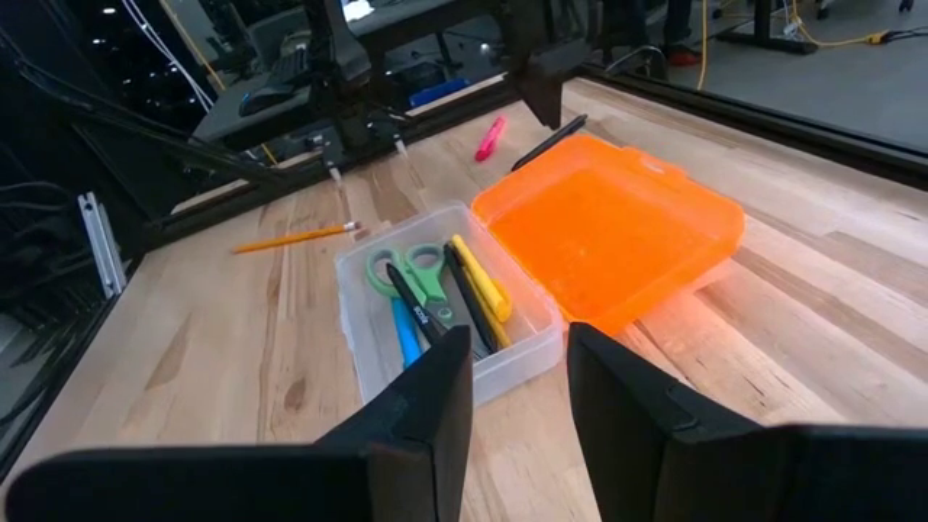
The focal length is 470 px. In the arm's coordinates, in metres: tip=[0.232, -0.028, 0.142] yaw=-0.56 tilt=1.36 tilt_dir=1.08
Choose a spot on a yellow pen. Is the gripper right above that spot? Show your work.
Yellow pen: at (483, 283)
Going straight down, the gripper lands: below the image
Offset right in the image ≈ -0.048 m
Offset up in the image ≈ 0.216 m
Image right, in the arm's axes = (cos(yaw), sin(yaw)) = (cos(-0.56), sin(-0.56)) = (0.847, -0.531)
Image up, in the arm's axes = (-sin(yaw), cos(yaw)) = (0.531, 0.847)
Move = offset right × image right + offset up × image up = -0.048 × (0.847, -0.531) + 0.216 × (0.531, 0.847) = (0.074, 0.208) m
Goal = tip + move = (0.232, -0.028) + (0.074, 0.208) = (0.306, 0.180) m
Length of the move = √(0.074² + 0.208²) = 0.221 m
Lined up (within 0.02 m)? 0.221 ≥ 0.02, so no
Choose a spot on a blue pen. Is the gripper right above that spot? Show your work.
Blue pen: at (403, 337)
Going straight down, the gripper lands: below the image
Offset right in the image ≈ -0.109 m
Offset up in the image ≈ 0.174 m
Image right, in the arm's axes = (cos(yaw), sin(yaw)) = (cos(-0.56), sin(-0.56)) = (0.847, -0.531)
Image up, in the arm's axes = (-sin(yaw), cos(yaw)) = (0.531, 0.847)
Move = offset right × image right + offset up × image up = -0.109 × (0.847, -0.531) + 0.174 × (0.531, 0.847) = (0.000, 0.205) m
Goal = tip + move = (0.232, -0.028) + (0.000, 0.205) = (0.232, 0.177) m
Length of the move = √(0.000² + 0.205²) = 0.205 m
Lined up (within 0.02 m)? 0.205 ≥ 0.02, so no
